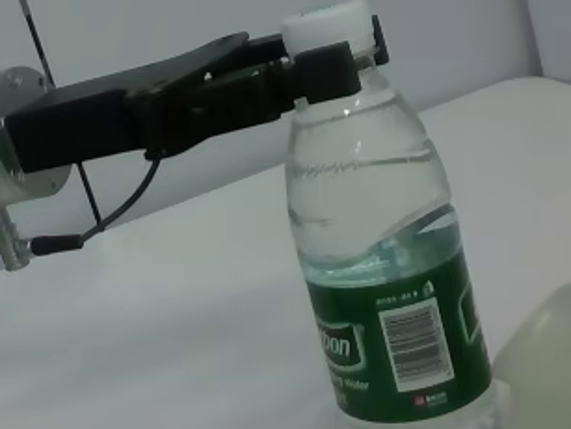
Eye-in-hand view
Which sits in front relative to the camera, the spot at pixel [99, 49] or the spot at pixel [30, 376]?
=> The spot at pixel [30, 376].
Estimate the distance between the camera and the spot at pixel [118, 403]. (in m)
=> 0.577 m.
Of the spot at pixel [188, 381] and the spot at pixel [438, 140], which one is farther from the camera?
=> The spot at pixel [438, 140].
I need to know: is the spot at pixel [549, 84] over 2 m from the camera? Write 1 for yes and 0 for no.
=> 0
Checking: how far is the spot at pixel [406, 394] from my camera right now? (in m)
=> 0.406 m.
